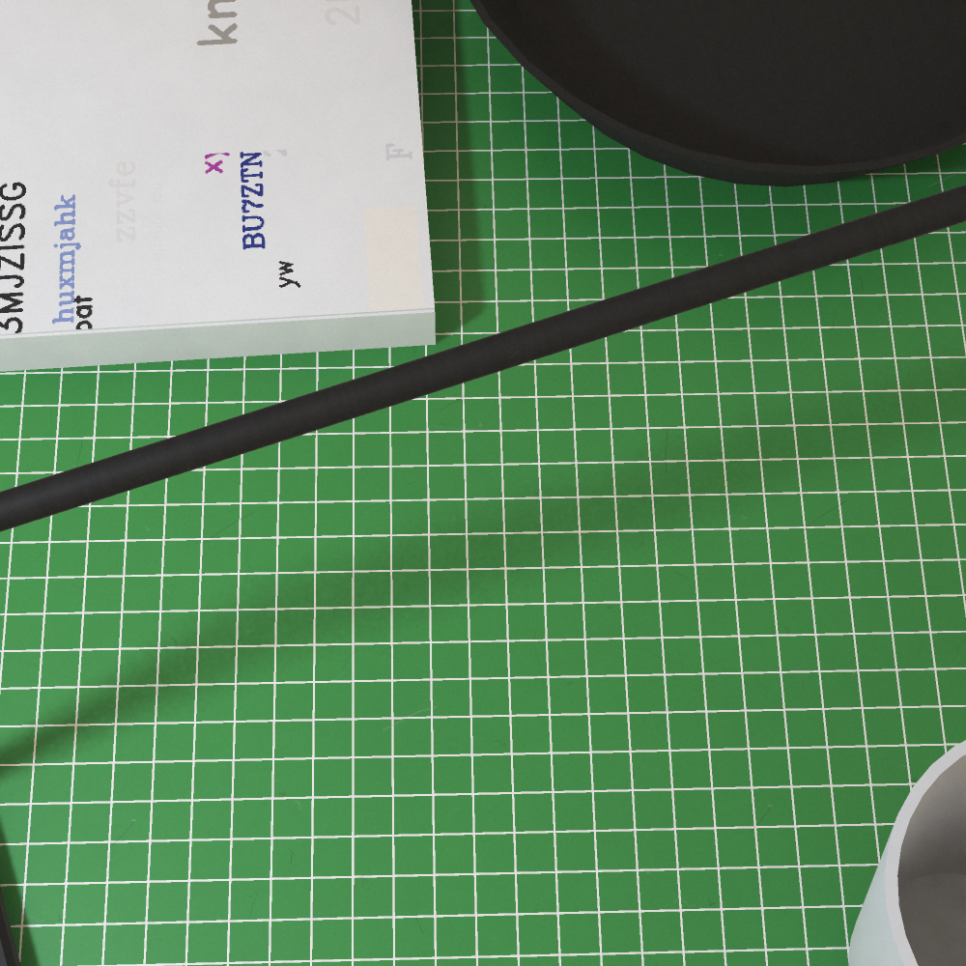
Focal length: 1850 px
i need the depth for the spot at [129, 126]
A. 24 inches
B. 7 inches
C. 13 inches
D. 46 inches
A
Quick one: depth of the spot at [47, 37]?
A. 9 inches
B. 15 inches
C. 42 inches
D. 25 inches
D
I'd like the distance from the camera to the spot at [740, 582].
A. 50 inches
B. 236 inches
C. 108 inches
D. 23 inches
D
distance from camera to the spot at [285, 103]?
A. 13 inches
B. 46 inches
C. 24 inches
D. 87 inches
C
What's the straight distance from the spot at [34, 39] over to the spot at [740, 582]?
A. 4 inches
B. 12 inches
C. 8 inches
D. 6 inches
B
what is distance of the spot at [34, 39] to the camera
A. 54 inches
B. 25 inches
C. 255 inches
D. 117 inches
B
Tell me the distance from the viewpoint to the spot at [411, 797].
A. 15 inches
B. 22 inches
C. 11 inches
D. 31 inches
B
